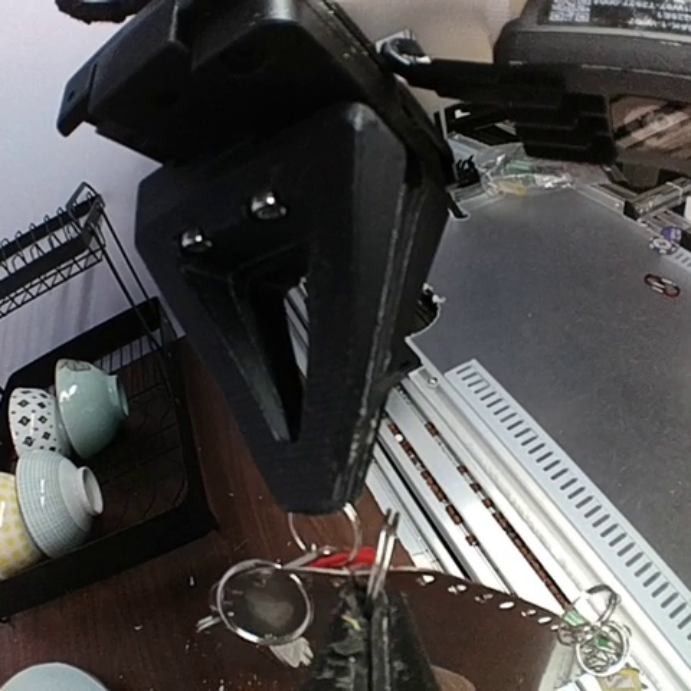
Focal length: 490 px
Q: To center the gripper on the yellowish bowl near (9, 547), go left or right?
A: left
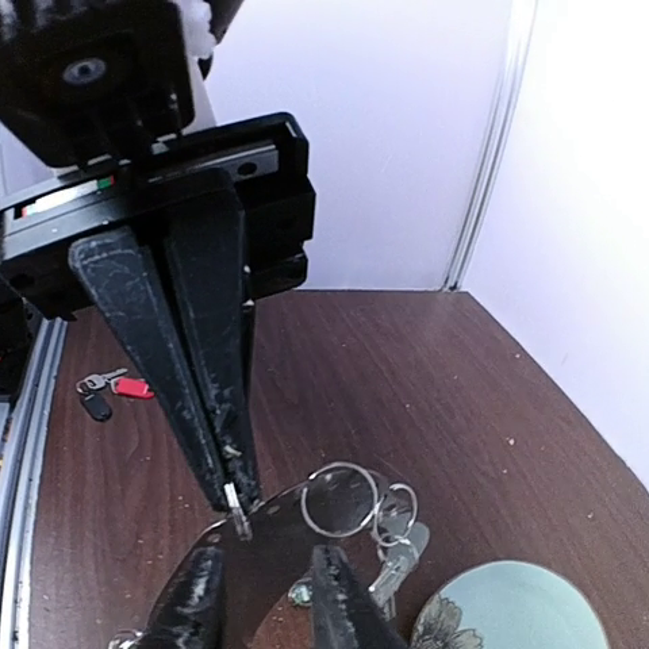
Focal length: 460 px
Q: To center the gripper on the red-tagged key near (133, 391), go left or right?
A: left
